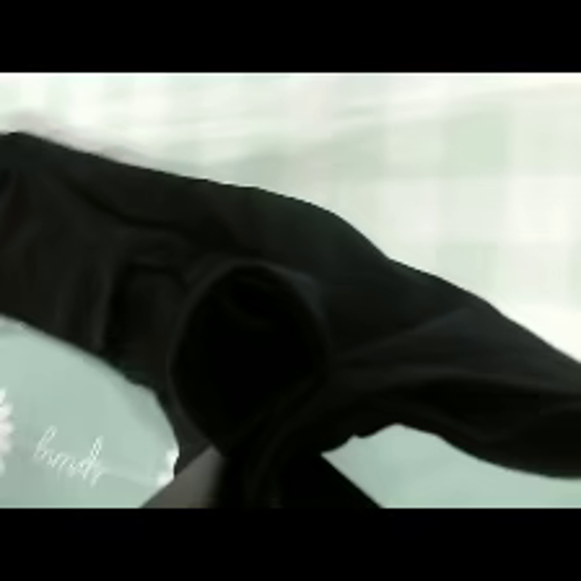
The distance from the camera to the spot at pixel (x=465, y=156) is 38 cm.
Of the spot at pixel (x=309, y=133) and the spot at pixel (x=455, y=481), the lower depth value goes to the spot at pixel (x=455, y=481).
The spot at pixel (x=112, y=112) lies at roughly 54 cm from the camera.
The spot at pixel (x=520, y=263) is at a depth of 36 cm.
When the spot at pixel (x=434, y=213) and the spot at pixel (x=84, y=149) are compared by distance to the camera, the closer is the spot at pixel (x=434, y=213).
